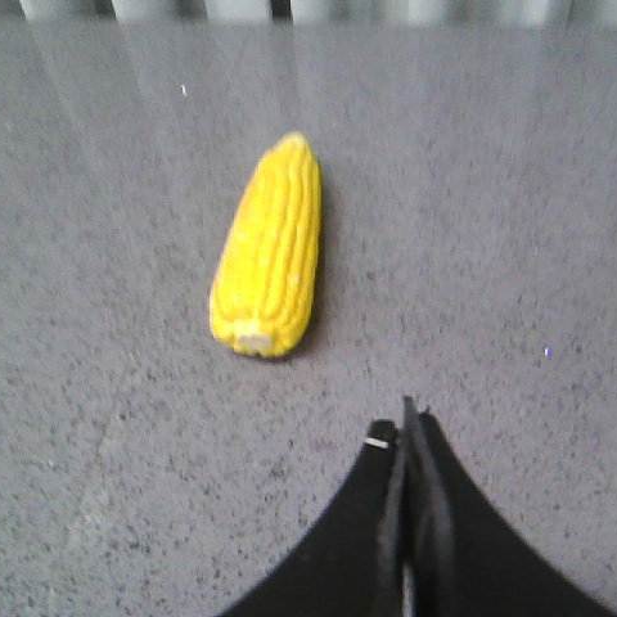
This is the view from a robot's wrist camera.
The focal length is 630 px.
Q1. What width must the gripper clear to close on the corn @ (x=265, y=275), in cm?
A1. 4.9

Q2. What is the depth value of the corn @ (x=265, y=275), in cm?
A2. 31.6

